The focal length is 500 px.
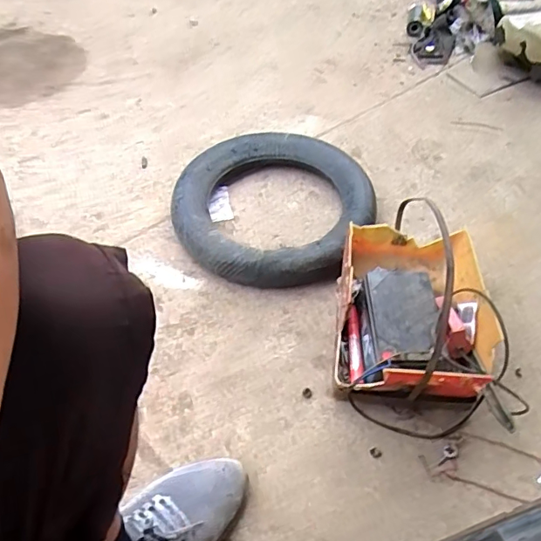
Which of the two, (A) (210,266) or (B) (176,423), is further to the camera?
(A) (210,266)

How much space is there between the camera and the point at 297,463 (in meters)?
0.69

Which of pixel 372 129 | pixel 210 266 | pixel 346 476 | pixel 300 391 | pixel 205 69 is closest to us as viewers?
pixel 346 476

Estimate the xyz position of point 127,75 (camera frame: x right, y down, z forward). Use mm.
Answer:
(-369, -505, 1305)

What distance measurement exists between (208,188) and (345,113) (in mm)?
394

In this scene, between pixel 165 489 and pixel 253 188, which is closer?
pixel 165 489

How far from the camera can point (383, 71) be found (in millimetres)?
1256

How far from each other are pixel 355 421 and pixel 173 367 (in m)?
0.28

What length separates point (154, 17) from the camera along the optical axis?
1643mm

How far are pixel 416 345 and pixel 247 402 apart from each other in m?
0.26

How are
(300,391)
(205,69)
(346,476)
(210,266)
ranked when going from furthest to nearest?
(205,69)
(210,266)
(300,391)
(346,476)

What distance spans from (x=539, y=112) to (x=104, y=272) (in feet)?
3.87

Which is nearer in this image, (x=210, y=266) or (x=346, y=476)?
(x=346, y=476)

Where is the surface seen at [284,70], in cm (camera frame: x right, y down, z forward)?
(3.7, -51.0, 128.3)

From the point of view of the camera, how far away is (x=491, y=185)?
1015 mm

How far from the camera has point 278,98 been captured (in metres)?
1.22

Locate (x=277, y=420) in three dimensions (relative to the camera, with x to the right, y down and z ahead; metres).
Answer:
(0.009, 0.215, 0.724)

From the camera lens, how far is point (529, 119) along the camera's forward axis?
114.2cm

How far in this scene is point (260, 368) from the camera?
2.527 ft

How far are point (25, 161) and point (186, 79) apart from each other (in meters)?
0.45

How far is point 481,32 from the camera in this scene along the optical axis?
1.30 meters

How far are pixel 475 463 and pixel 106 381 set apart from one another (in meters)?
0.58

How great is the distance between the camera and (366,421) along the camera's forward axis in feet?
2.38
